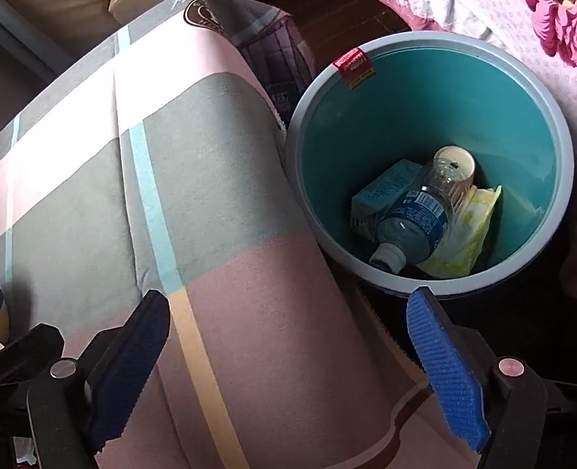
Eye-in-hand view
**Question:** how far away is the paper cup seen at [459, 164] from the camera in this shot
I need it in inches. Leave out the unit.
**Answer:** 15.7

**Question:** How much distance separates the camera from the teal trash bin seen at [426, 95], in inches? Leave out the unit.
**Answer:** 13.5

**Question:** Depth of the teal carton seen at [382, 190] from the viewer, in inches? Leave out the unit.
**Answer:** 15.5

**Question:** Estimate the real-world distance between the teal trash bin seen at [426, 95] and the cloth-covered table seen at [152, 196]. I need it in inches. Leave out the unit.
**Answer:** 11.2

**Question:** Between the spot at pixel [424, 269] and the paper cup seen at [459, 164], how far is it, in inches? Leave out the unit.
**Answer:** 5.6

